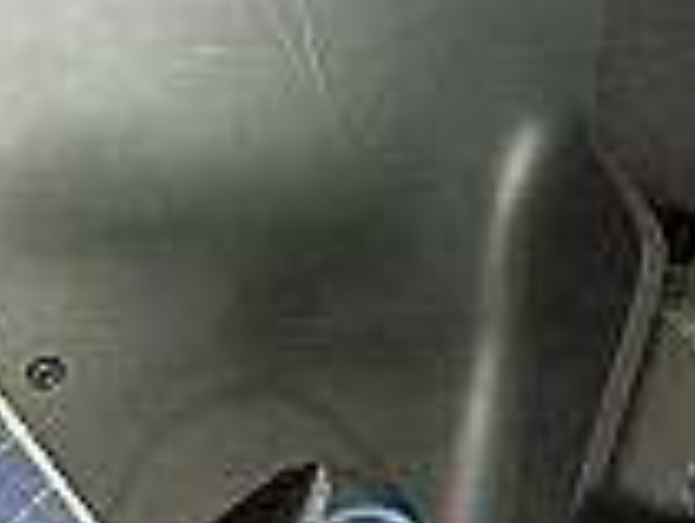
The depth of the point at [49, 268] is 17.2 cm.
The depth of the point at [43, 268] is 17.1 cm.
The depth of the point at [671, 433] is 18.5 cm.
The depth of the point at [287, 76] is 18.4 cm.
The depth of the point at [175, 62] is 17.4 cm.
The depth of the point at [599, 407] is 19.5 cm.
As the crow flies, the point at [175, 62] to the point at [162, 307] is 7.1 cm.
